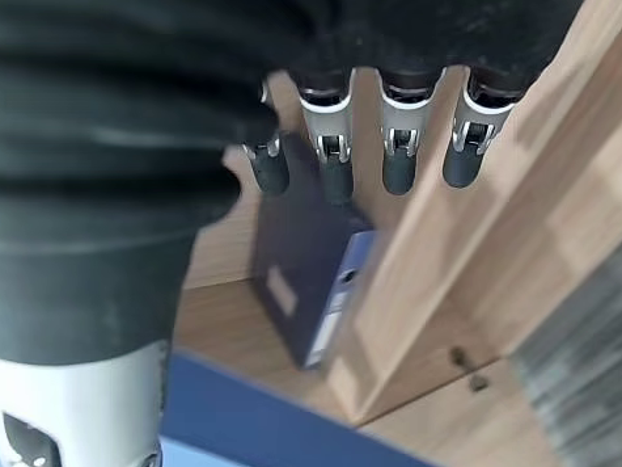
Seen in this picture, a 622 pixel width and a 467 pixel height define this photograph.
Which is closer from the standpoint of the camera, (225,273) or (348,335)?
(348,335)

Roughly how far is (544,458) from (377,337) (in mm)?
520

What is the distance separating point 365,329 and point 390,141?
0.449 metres

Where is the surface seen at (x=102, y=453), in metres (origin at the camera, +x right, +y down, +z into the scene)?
(-0.037, 0.039, 0.069)

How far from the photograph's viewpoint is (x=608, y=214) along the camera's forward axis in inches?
26.05

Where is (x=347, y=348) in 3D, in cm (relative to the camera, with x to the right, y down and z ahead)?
(5.7, 18.0, 62.7)

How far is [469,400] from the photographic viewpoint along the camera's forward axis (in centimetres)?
76.1

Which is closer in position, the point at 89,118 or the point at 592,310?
the point at 89,118

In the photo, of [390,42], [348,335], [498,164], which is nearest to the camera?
[390,42]

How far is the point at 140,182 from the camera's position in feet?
0.174

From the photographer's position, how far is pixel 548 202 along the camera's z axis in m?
0.738

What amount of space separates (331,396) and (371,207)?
1.086 ft

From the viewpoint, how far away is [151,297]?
6.2 cm

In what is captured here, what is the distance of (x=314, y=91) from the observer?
0.455ft

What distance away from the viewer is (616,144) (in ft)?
2.111

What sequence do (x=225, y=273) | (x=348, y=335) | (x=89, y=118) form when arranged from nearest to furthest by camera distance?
1. (x=89, y=118)
2. (x=348, y=335)
3. (x=225, y=273)

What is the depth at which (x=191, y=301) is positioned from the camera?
2.411ft

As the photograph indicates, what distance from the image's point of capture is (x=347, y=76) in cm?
13.4

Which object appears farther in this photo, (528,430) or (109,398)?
(528,430)

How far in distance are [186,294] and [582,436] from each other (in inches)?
32.80

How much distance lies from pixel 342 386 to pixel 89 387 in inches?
25.25

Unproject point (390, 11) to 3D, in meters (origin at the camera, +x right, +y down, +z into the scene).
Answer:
(0.012, -0.033, 0.066)
